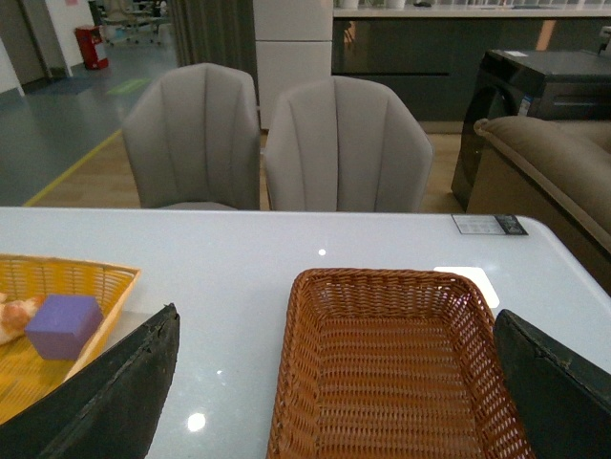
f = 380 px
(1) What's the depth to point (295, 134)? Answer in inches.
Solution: 41.4 in.
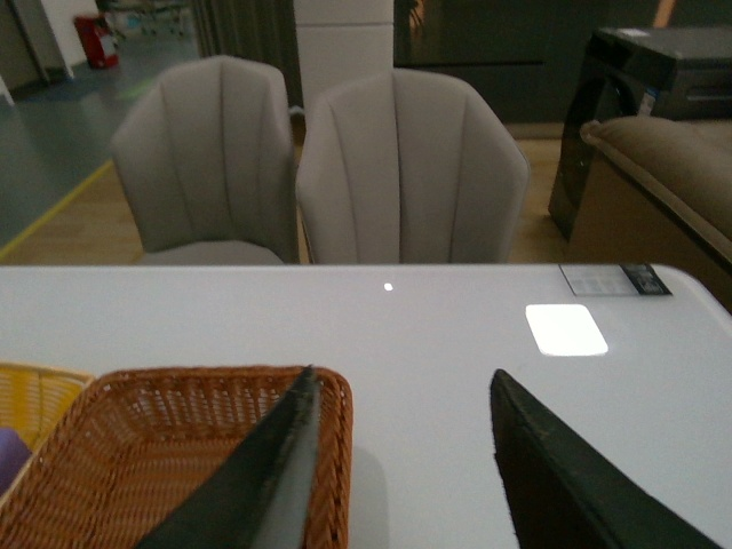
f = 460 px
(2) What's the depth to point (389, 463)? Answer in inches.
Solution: 16.5 in.
